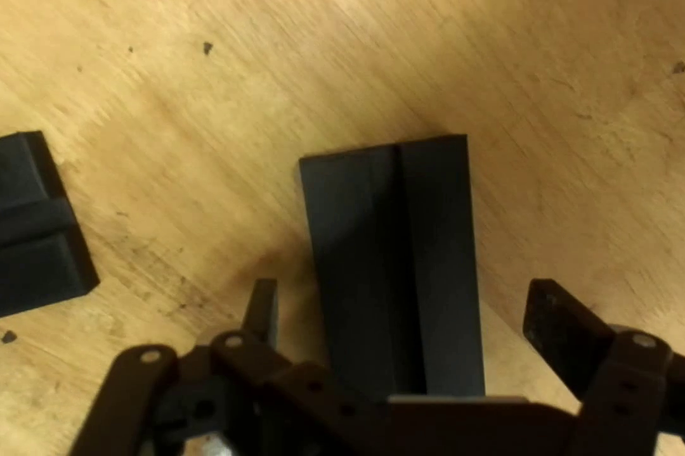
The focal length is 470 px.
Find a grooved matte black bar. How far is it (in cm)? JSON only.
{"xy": [388, 195], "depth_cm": 17.7}
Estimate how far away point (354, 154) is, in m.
0.169
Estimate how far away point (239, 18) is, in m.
0.172
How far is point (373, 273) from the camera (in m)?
0.179
